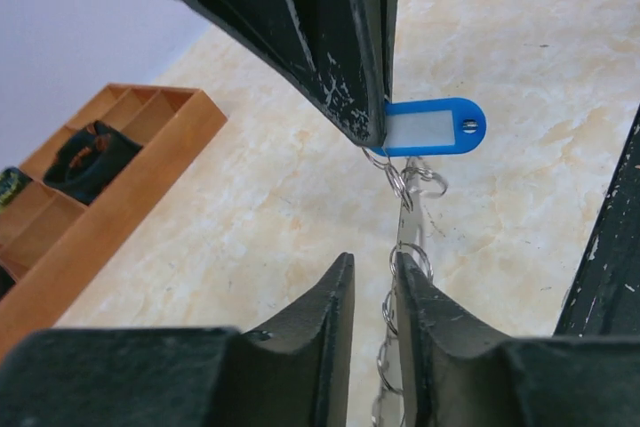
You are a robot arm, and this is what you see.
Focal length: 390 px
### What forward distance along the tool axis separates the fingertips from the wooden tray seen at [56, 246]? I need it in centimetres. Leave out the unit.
12.4

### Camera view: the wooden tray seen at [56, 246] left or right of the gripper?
left

